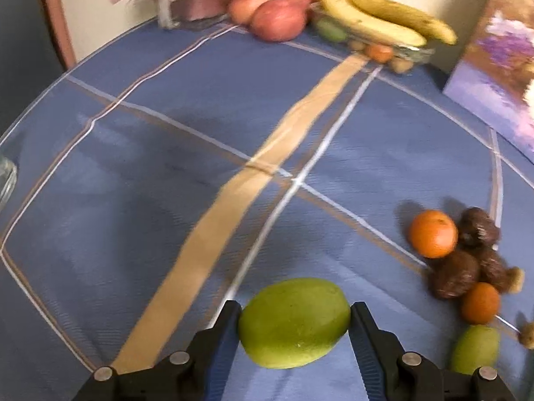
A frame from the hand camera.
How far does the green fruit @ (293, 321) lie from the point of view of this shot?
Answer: The green fruit @ (293, 321) sits about 95 mm away.
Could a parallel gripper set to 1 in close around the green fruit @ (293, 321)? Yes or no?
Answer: no
